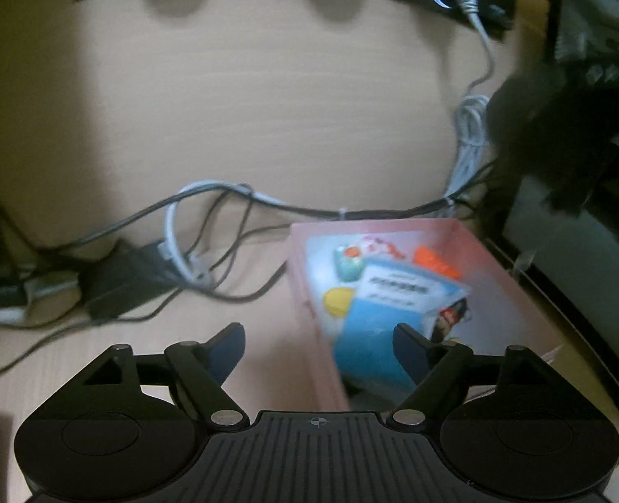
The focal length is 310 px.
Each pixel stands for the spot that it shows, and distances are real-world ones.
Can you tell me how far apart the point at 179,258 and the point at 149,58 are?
182 mm

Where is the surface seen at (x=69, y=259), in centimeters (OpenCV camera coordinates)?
(-26.4, 0.8, 26.6)

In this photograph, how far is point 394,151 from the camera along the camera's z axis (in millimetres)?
343

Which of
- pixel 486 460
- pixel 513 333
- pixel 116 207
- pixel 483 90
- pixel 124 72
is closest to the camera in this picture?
pixel 486 460

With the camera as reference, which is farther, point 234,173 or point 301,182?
point 301,182

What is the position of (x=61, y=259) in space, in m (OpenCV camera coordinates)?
(-0.275, 0.008, 0.262)

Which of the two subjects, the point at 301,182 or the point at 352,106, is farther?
the point at 301,182

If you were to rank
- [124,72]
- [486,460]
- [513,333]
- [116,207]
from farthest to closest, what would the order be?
1. [116,207]
2. [513,333]
3. [124,72]
4. [486,460]

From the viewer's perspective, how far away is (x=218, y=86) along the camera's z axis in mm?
245

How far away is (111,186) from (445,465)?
0.329 meters

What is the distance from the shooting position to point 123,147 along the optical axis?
0.802 ft

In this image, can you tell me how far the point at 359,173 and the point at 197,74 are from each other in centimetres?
20.6

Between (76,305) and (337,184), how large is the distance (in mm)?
312

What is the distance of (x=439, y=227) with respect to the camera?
0.326m

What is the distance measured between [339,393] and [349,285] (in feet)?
0.454

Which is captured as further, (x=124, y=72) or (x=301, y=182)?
(x=301, y=182)

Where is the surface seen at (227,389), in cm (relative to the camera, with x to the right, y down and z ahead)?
(-6.4, 10.7, 21.9)

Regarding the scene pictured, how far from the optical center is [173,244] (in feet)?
0.791

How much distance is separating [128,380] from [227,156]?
0.839ft

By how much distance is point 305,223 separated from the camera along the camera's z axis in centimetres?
29.1

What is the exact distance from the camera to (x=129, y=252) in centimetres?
28.8

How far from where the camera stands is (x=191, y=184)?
27.4cm

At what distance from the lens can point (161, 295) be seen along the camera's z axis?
0.284 meters
